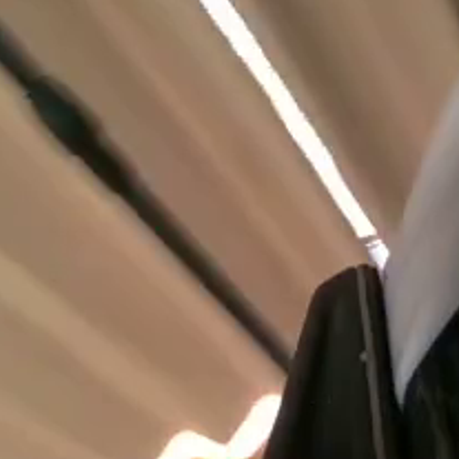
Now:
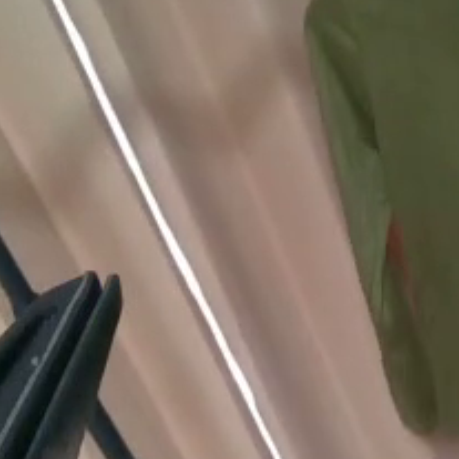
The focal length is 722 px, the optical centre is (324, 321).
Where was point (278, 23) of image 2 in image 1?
out of view
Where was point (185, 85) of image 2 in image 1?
out of view
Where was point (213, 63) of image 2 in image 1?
out of view
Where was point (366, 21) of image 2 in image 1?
out of view
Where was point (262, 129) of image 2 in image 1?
out of view
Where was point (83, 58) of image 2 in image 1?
out of view
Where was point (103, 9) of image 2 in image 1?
out of view
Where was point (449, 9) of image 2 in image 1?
out of view
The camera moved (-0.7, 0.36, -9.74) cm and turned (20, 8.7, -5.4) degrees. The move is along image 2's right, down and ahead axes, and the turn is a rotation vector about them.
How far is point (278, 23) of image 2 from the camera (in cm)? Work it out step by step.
Match in image 1: out of view, so can't triangulate
Estimated depth ≈ 68.1 cm
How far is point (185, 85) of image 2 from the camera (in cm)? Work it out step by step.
Match in image 1: out of view, so can't triangulate
Estimated depth ≈ 69.3 cm
